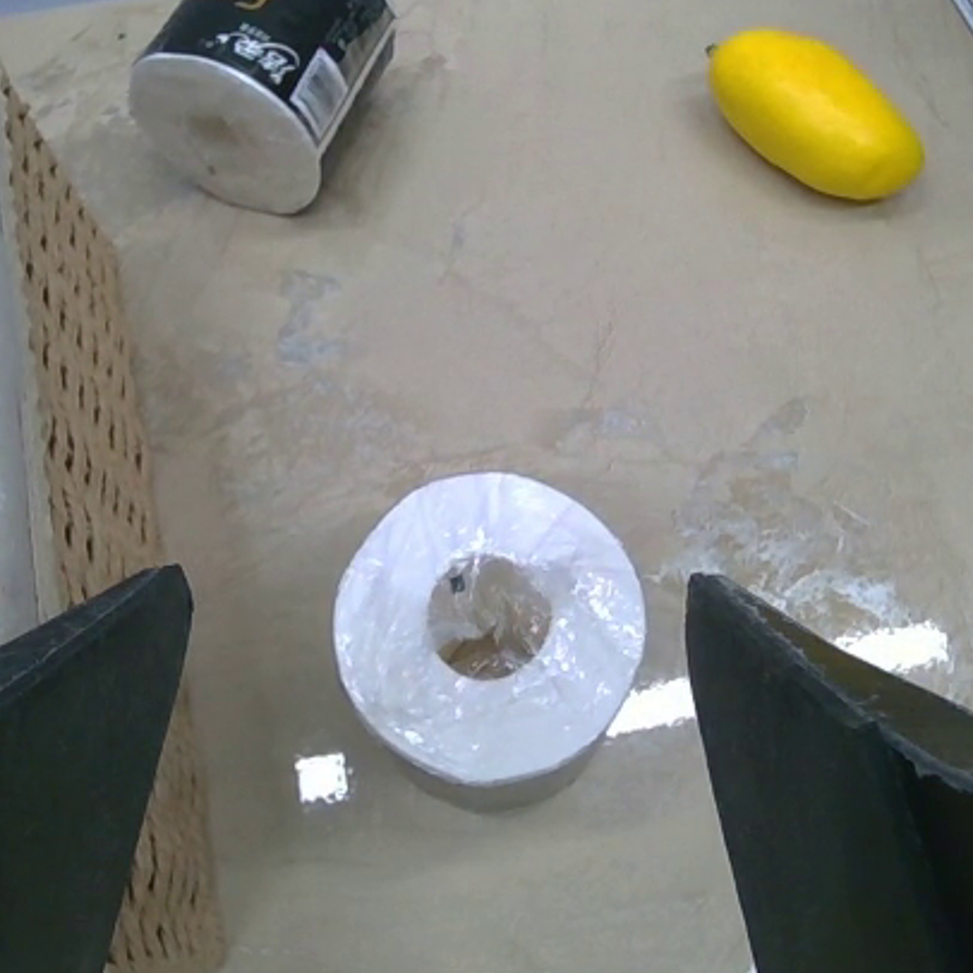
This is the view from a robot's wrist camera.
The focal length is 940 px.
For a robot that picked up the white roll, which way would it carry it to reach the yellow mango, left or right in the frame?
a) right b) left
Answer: a
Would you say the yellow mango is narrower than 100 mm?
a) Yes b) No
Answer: a
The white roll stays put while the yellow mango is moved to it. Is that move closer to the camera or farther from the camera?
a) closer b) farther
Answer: a
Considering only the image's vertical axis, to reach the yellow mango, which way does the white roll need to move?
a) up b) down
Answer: a
